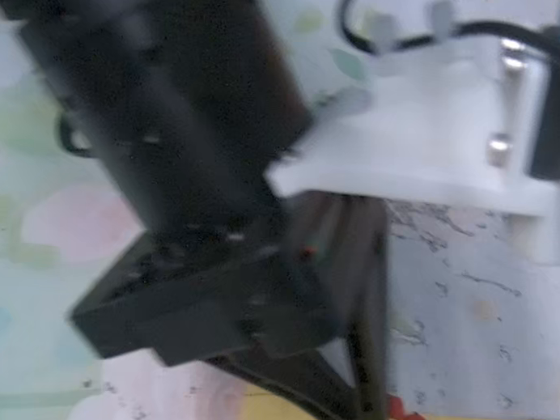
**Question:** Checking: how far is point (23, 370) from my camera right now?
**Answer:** Close to 21.7 cm.

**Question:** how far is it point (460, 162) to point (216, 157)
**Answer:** That's roughly 6.4 cm.

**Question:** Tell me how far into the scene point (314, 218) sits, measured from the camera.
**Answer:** 14.7 cm.

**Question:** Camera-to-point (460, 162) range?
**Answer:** Roughly 14.8 cm.

